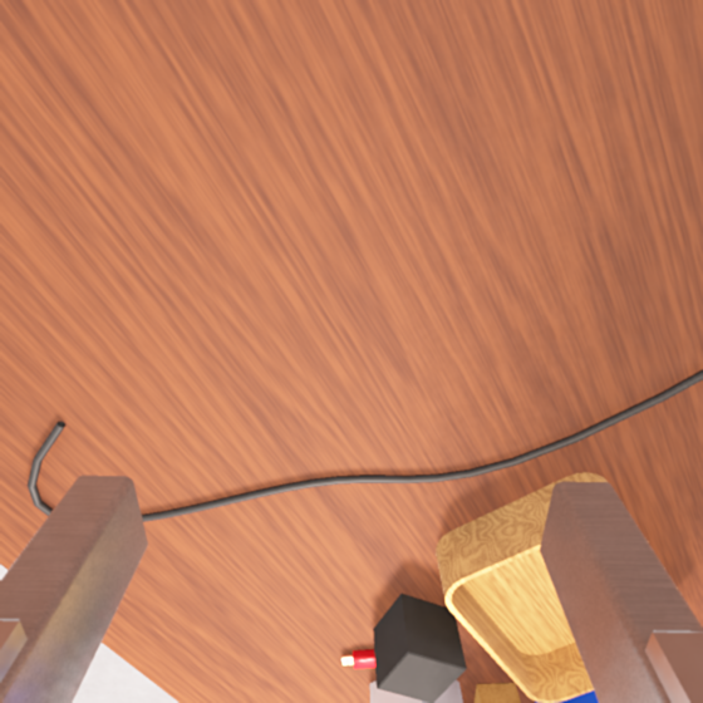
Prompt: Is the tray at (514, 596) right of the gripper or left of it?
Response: right

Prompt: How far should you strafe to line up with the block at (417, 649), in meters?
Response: 0.035 m right

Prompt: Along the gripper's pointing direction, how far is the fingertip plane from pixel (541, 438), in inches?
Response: 4.5 in

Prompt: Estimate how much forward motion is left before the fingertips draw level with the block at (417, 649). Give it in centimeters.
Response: 8.4 cm

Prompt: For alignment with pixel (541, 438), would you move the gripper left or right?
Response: right

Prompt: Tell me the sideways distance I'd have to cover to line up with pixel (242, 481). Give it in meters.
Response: 0.054 m left

